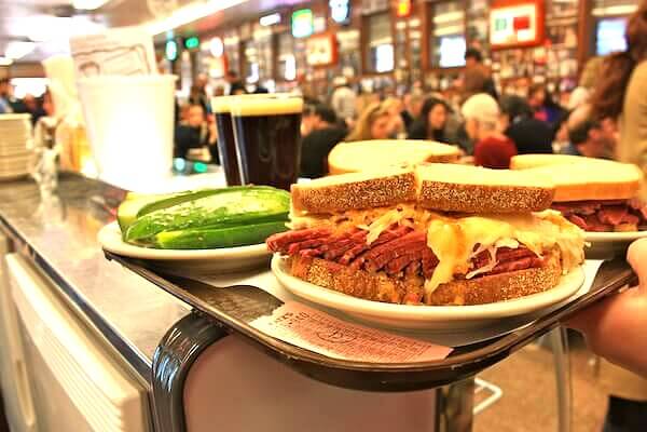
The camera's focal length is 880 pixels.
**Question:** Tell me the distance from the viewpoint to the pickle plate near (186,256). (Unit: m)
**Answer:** Around 0.637 m.

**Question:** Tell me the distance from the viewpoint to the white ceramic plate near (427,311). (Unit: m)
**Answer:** Around 0.534 m.

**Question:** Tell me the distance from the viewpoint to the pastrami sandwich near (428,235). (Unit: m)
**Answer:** Around 0.577 m.

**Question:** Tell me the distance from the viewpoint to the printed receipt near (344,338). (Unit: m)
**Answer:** Around 0.545 m.

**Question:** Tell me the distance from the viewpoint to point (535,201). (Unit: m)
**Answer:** Around 0.616 m.

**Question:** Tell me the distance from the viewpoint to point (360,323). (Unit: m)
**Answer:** Around 0.575 m.

